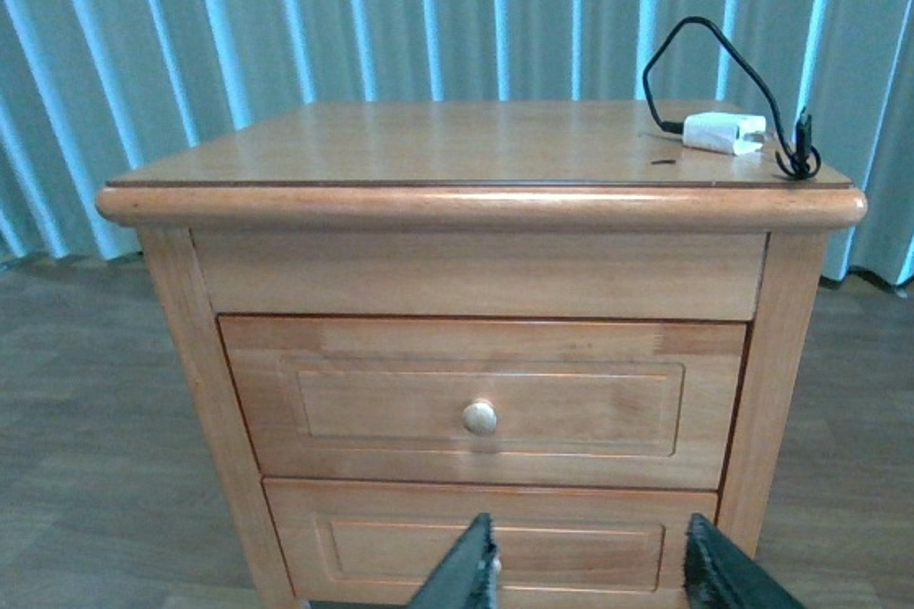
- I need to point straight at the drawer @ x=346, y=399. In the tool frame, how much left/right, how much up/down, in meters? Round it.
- It's 0.14 meters to the left and 0.18 meters down in the gripper's frame.
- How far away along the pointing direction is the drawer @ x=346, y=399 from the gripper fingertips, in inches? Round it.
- About 13 inches.
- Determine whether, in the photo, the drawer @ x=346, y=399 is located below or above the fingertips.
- In the photo, the drawer @ x=346, y=399 is above the fingertips.
